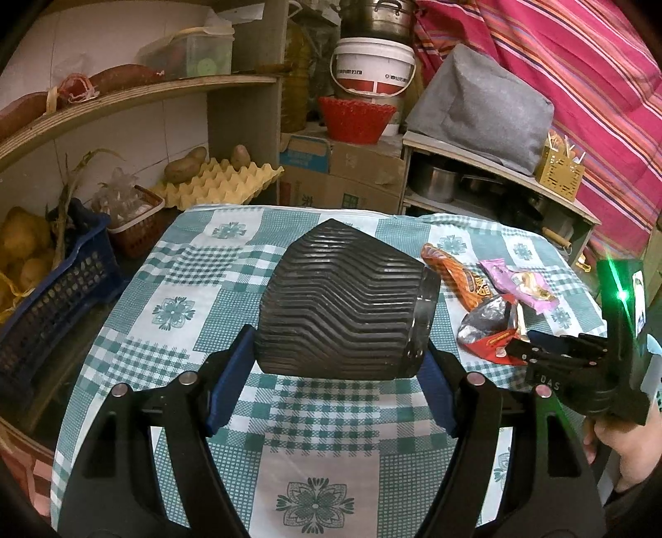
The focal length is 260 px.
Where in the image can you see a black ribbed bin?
(344, 306)

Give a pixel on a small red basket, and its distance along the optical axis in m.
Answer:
(137, 224), 0.341 m

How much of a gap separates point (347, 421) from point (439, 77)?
970mm

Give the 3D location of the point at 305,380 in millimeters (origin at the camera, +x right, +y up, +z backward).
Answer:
(-20, -92, -184)

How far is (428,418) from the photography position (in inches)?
6.33

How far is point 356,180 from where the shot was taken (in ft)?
2.14

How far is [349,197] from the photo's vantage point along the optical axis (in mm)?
684

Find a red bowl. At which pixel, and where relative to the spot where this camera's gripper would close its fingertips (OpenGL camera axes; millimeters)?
[356, 118], offset (71, 433, -491)

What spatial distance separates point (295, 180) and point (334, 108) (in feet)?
0.78

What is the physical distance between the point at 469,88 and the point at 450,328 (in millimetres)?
771

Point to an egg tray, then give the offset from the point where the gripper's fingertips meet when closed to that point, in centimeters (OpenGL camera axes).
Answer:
(219, 182), offset (-27.9, 23.8, -44.9)

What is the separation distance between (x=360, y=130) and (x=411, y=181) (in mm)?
290

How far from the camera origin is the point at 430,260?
0.29 meters

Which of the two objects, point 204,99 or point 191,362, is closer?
point 191,362

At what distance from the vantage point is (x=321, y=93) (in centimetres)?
81.3

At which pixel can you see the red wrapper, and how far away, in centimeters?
[492,331], 21.1 centimeters

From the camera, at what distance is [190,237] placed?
31.3 cm

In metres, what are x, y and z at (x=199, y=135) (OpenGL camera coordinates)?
(-0.413, 0.403, -0.653)

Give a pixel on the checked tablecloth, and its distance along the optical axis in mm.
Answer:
(174,290), 240 mm

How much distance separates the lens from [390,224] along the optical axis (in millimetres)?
356

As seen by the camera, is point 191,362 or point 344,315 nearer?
point 344,315

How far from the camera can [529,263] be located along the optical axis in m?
0.34

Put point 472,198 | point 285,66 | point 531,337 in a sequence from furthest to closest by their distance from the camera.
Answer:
point 472,198 → point 285,66 → point 531,337
